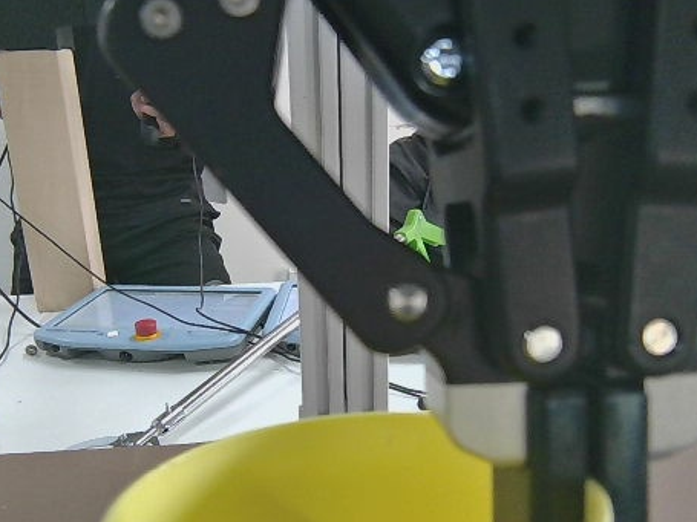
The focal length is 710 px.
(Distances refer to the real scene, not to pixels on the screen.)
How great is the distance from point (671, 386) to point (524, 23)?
6.3cm

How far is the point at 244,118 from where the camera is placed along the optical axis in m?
0.107

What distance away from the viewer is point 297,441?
0.544 feet

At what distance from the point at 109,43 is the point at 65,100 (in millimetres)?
1041

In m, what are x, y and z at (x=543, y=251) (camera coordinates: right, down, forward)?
(0.029, -0.001, 0.110)

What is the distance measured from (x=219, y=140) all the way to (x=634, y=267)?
6.7 cm

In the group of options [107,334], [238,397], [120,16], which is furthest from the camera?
[107,334]

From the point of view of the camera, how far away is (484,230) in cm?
11.1

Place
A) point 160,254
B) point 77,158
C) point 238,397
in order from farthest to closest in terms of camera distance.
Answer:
1. point 160,254
2. point 77,158
3. point 238,397

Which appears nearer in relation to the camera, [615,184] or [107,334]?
[615,184]

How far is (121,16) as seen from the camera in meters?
0.103

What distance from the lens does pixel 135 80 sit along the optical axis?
0.104m

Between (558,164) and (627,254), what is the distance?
20mm

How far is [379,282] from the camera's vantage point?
11.2 centimetres

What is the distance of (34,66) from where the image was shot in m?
1.022

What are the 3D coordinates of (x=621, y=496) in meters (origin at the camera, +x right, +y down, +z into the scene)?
(0.045, 0.039, 0.118)

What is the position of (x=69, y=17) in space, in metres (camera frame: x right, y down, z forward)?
(-0.395, -0.345, 1.005)

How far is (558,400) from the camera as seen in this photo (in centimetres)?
11.5

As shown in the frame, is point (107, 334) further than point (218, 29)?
Yes

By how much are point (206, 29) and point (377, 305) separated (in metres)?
0.049

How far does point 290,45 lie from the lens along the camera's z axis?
43.8 centimetres

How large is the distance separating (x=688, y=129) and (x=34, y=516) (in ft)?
1.533
